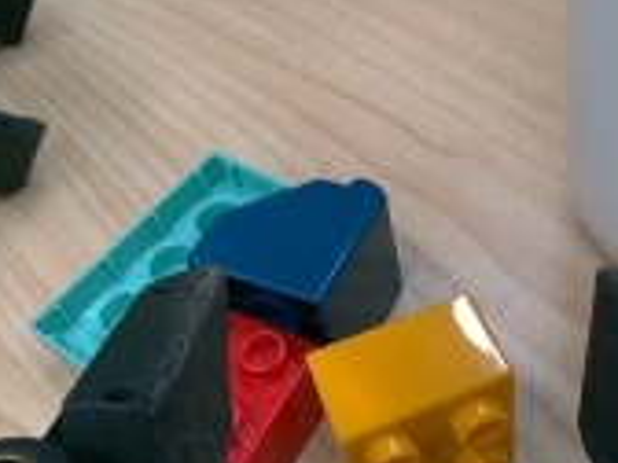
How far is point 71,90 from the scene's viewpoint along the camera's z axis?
26.6cm

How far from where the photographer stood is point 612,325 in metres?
0.092

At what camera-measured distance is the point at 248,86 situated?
0.812 ft

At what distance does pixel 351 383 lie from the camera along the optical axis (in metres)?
0.134

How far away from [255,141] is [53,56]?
9.4 cm

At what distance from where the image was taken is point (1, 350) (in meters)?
0.199

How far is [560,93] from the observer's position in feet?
0.708

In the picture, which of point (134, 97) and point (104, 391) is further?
point (134, 97)

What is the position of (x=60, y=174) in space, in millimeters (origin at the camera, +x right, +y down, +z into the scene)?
(-72, -16, 239)

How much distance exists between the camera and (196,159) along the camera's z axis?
0.230 metres

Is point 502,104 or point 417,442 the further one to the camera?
point 502,104

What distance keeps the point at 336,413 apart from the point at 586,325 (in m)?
0.067

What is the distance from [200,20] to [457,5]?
0.086m

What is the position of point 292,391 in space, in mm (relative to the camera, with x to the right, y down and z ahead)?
(-3, 31, 151)

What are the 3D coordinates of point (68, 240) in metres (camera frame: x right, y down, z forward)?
(-0.065, 0.003, 0.219)

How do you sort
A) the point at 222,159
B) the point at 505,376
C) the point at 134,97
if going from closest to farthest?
the point at 505,376 → the point at 222,159 → the point at 134,97

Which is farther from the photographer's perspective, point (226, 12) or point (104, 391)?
point (226, 12)

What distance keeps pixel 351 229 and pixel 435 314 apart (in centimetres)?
2.7

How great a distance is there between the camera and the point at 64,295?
186 millimetres

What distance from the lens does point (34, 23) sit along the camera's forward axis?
0.976 ft

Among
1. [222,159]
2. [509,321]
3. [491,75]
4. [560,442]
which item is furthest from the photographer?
[491,75]

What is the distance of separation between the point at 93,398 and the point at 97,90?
0.204m

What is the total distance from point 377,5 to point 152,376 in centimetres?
20.6
